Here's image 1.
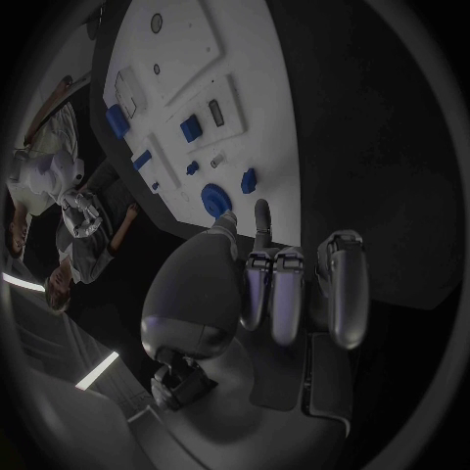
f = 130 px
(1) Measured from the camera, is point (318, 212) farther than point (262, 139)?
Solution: Yes.
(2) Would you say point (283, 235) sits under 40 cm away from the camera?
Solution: Yes.
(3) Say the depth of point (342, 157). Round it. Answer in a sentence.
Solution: The depth is 10 cm.
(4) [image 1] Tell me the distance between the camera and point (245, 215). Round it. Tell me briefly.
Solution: 23 cm, roughly.
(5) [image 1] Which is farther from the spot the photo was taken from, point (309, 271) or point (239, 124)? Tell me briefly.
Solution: Farther: point (309, 271)
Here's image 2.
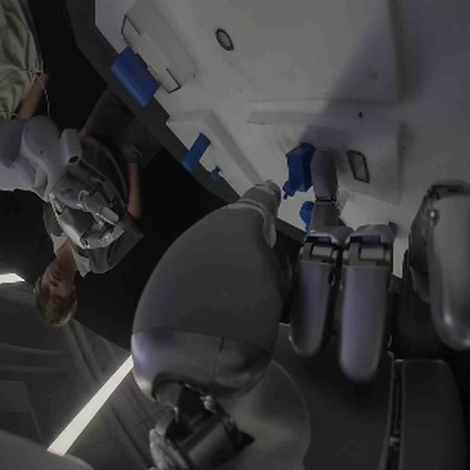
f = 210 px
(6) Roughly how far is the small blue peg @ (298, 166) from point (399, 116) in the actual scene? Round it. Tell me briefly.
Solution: Roughly 7 cm.
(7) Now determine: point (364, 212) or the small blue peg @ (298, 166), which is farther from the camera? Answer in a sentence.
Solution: Point (364, 212) is the farther one.
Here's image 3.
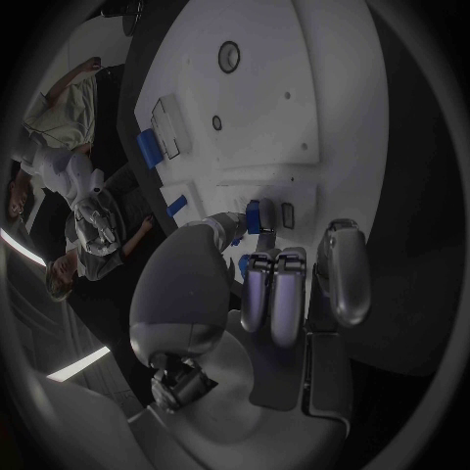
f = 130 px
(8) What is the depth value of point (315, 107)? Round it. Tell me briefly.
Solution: Somewhere near 6 cm.
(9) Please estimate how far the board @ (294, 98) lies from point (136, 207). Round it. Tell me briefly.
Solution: Around 94 cm, point to point.
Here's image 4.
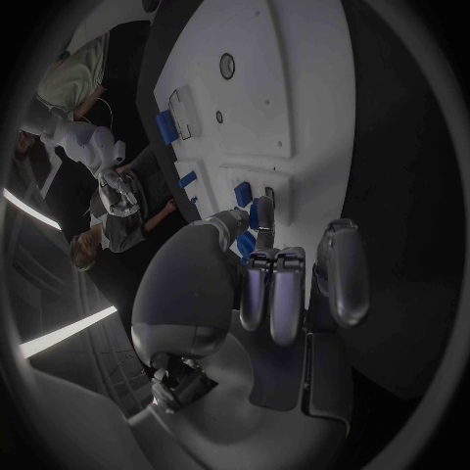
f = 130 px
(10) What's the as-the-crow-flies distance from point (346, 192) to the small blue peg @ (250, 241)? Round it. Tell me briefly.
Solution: Looks like 17 cm.
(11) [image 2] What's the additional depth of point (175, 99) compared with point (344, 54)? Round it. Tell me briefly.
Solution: 18 cm farther.
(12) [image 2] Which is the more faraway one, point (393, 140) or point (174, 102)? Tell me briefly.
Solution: Point (174, 102).
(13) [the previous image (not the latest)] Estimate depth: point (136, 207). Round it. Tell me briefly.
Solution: 71 cm.
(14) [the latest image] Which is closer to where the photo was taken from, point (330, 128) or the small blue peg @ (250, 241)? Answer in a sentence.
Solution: Point (330, 128) is closer to the camera.
